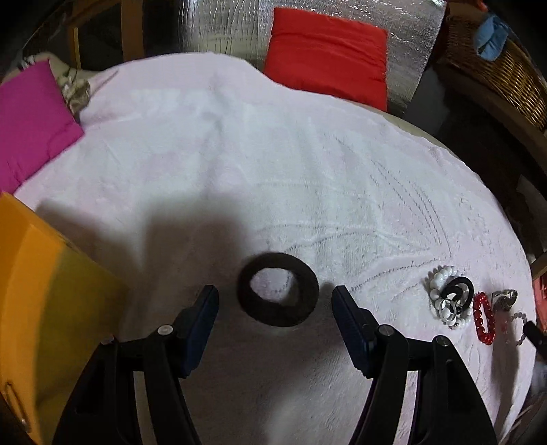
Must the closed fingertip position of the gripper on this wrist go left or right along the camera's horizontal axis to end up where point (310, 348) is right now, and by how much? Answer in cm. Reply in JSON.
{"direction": "right", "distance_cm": 2.2}

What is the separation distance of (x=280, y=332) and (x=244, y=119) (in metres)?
0.259

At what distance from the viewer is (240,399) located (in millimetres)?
86

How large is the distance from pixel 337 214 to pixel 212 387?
0.497ft

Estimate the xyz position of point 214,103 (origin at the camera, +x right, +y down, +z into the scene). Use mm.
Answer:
(-94, -209, 278)

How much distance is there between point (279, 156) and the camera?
0.204 meters

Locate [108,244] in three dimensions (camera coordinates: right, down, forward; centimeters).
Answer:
(-13.1, 0.8, 12.9)

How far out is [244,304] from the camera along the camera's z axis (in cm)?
11.7

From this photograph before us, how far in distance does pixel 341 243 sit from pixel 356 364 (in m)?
0.093

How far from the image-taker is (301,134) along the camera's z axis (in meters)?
0.240

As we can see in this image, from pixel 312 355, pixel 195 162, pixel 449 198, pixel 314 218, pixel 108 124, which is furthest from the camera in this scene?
pixel 108 124

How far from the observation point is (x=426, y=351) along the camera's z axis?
59mm

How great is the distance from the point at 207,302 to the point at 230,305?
2.3 centimetres

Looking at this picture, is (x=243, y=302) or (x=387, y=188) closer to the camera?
(x=243, y=302)

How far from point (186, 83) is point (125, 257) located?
0.361 m

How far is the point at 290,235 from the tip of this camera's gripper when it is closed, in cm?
4.0

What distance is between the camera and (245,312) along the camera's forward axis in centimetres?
11.5

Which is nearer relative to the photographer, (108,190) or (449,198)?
(108,190)

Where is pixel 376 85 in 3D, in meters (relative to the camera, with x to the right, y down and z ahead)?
(0.320, -0.463, 0.468)

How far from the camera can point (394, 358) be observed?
0.180ft

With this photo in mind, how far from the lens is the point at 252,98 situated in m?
0.300

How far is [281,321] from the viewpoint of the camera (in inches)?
4.46

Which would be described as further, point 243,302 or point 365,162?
point 365,162

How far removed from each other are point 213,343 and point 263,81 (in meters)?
0.460

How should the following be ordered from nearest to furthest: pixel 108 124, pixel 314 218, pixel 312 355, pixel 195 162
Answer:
pixel 312 355 < pixel 314 218 < pixel 195 162 < pixel 108 124

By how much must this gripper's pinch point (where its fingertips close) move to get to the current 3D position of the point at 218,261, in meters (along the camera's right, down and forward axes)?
(-0.034, -0.018, 0.000)

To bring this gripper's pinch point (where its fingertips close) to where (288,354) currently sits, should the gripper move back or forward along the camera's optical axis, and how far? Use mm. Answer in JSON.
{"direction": "back", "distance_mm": 27}
